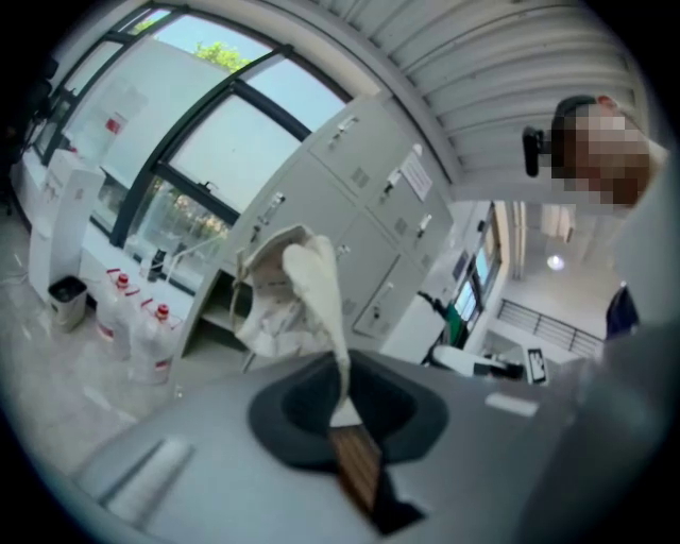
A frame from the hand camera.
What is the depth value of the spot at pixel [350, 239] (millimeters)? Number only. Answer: 609
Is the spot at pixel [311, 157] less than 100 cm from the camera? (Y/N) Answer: Y
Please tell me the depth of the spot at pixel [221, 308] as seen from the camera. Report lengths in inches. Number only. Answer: 23.1
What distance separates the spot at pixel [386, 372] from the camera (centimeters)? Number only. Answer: 7.2
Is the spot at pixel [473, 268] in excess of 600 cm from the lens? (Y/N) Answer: N
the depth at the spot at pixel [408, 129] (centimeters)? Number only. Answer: 116.3
